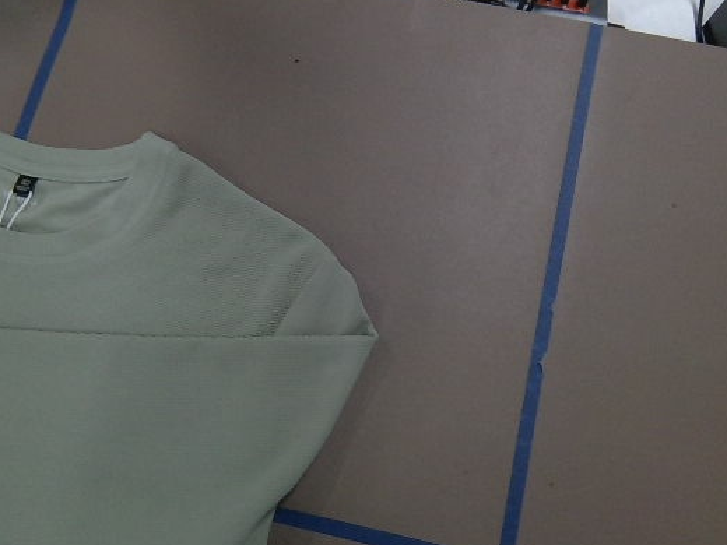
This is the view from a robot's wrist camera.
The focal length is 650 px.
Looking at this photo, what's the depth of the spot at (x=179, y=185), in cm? roughly 46.4 cm
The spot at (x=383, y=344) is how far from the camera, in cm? roughly 43.9 cm
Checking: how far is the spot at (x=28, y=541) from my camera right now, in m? roughly 0.388 m
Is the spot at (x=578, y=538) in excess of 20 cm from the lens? yes
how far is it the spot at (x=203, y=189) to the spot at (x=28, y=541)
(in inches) roughly 10.1 in
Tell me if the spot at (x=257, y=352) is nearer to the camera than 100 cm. yes
